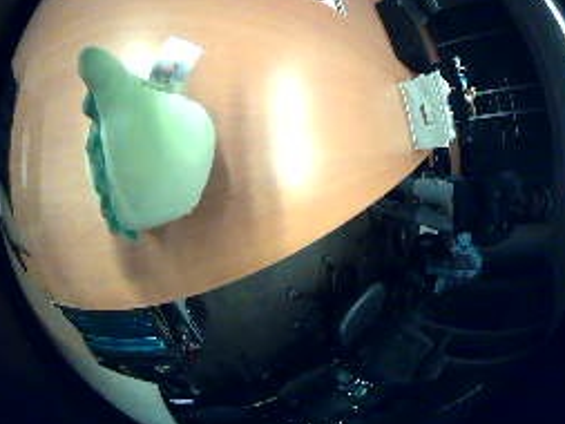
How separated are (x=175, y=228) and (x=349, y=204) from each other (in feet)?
1.135

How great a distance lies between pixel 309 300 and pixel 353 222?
86.3 cm

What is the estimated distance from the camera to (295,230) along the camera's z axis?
304 mm

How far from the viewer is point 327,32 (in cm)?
24.2

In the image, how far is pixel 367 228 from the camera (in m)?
1.806

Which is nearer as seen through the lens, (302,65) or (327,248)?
(302,65)

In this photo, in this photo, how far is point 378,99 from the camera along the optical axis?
39.6 centimetres

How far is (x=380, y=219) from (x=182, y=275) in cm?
200.9

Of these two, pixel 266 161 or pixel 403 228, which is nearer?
pixel 266 161

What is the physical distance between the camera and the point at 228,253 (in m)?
0.245

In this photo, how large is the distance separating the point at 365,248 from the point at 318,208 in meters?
1.833

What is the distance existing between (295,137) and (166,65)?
0.227 meters

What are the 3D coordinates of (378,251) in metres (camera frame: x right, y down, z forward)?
(1.155, 0.539, 1.898)

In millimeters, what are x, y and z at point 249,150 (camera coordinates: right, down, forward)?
(-50, -87, 228)

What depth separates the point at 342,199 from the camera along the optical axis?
36.0 cm

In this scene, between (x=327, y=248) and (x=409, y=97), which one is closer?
(x=409, y=97)

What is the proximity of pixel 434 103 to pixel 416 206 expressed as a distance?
940mm

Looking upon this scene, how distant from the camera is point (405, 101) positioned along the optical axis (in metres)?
0.516

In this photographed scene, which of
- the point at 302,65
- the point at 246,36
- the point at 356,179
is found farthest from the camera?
the point at 356,179

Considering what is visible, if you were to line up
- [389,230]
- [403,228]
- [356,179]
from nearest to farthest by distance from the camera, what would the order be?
[356,179] < [403,228] < [389,230]

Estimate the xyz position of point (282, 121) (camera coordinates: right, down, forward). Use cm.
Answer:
(-0.2, -14.6, 24.3)

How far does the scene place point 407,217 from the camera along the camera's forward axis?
119.2 cm

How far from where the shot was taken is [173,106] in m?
0.082
